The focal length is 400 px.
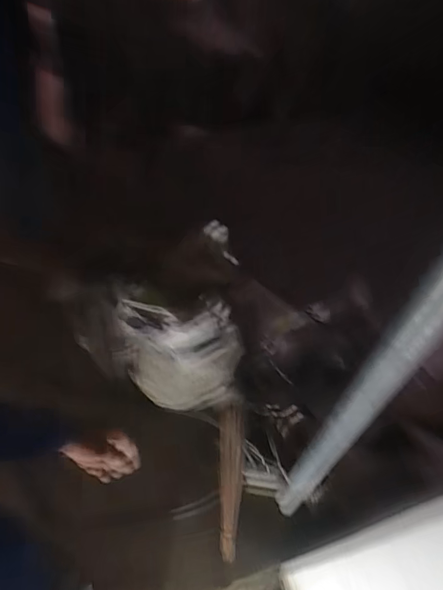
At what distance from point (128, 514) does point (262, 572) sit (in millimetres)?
432

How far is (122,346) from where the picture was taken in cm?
134.5

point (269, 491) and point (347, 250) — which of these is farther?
point (347, 250)

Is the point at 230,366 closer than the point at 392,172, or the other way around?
the point at 230,366

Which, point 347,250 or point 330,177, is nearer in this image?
point 330,177

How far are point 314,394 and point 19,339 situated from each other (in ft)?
4.163

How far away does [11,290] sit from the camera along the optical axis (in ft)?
5.397

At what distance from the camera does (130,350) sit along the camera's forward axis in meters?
1.406

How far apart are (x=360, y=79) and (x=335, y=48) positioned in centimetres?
15.8

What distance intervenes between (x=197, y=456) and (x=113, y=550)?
35.5 cm

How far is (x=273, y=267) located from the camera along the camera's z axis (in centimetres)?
195.5

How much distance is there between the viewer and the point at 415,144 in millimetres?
1463

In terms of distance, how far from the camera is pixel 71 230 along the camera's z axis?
5.047 feet

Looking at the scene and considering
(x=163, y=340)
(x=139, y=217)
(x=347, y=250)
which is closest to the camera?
(x=163, y=340)

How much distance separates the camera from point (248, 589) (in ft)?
3.735

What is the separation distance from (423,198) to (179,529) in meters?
1.519

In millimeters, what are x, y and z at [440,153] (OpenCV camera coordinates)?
(808, -523, 1480)

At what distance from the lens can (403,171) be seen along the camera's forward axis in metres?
1.579

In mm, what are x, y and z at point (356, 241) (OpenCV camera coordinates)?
(620, -246, 1840)

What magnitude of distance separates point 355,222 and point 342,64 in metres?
0.732

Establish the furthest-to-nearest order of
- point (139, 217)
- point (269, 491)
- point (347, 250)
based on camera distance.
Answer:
point (347, 250) > point (139, 217) > point (269, 491)

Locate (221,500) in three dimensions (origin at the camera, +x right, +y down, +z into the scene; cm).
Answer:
(-0.1, 62.5, 122.1)

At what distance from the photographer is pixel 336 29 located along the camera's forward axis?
99.4cm
